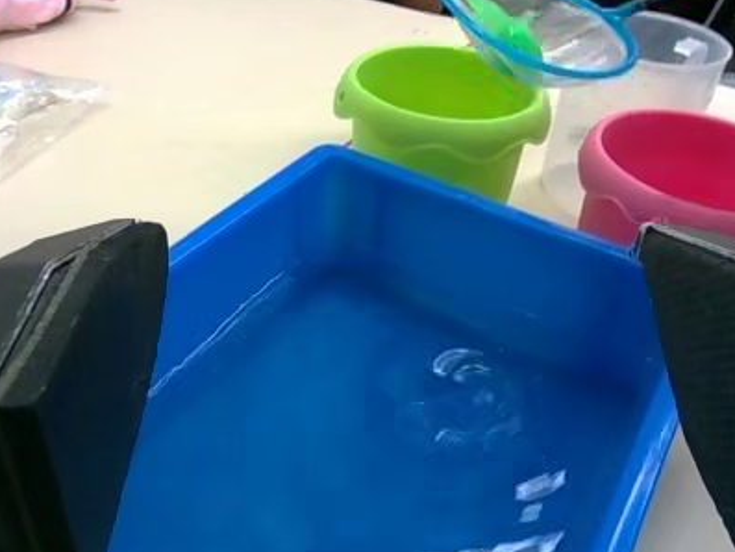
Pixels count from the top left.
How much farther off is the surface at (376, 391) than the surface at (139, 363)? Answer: 24.2 cm
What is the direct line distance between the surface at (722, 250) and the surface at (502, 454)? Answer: 23.2 cm
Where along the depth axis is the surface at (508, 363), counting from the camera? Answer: 34.2 cm
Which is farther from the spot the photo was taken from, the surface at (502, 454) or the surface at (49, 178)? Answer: the surface at (49, 178)
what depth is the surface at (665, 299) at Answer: 9.3 cm
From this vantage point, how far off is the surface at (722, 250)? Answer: 8.1 cm
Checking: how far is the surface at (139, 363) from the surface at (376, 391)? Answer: 24.7 cm
